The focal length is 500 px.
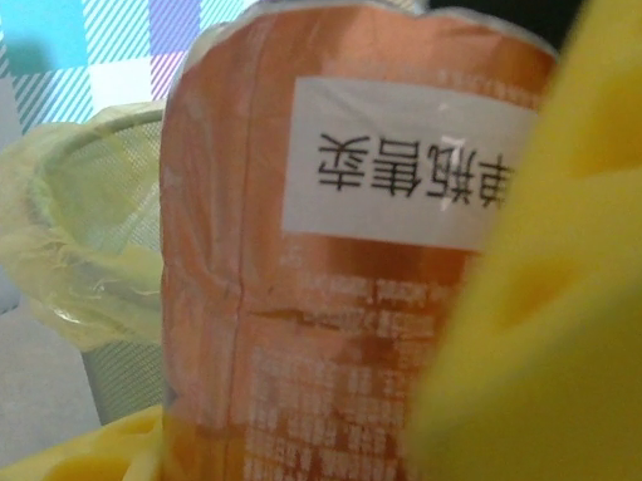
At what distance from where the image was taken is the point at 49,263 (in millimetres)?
213

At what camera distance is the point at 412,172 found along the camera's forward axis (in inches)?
2.05

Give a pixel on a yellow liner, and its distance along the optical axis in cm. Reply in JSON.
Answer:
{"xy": [60, 232], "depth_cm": 23.3}

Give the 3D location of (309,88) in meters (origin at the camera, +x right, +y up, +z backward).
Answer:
(-0.001, 0.017, -0.055)

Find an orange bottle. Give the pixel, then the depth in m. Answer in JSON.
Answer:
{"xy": [299, 358], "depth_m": 0.053}

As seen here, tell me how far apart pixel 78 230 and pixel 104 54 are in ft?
1.043

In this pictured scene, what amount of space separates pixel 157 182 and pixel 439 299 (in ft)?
1.268

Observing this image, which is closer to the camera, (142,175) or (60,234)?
(60,234)

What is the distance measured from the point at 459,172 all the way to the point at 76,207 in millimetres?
323

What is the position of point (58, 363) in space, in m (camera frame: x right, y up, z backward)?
(-0.276, -0.129, -0.511)

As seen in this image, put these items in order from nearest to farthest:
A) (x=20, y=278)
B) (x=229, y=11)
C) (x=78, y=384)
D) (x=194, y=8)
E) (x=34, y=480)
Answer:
(x=34, y=480)
(x=20, y=278)
(x=78, y=384)
(x=194, y=8)
(x=229, y=11)

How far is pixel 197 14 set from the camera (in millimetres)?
651

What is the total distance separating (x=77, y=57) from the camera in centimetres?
53.1

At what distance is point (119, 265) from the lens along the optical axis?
0.216 meters

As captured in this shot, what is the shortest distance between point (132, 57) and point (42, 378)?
1.241 feet

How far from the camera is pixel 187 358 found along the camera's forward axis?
0.196ft

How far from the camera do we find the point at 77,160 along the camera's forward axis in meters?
0.321

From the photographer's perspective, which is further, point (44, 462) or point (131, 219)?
point (131, 219)

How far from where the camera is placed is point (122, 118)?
36.2 centimetres
